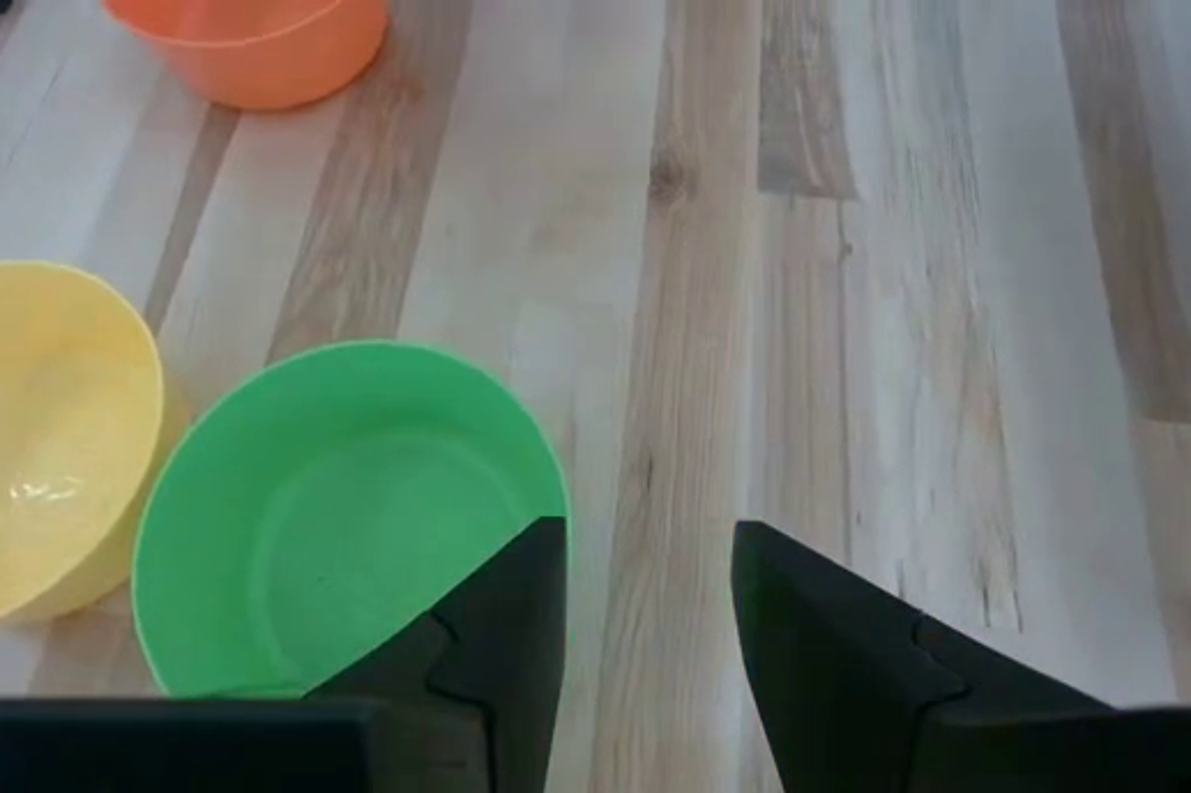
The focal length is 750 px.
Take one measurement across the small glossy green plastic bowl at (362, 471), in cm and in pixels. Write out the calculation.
Real size: about 11.6 cm
Opposite edges: (140, 634), (499, 384)
Size in the image = sqrt((499 - 140)^2 + (634 - 384)^2) = 437 px
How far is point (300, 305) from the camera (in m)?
0.285
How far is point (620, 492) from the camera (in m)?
0.254
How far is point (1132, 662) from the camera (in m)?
0.230
